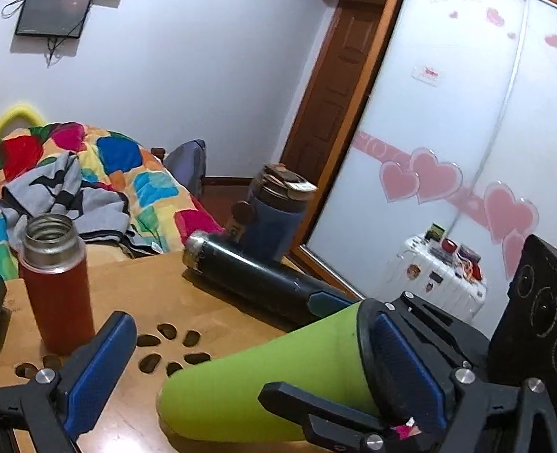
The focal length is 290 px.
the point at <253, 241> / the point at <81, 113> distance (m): 1.67
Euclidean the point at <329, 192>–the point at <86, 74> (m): 1.62
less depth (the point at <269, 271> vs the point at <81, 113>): point at <269, 271>
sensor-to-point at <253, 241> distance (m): 0.40
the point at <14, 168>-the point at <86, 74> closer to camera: point at <14, 168>
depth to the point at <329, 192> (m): 1.69
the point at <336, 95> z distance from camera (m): 2.28
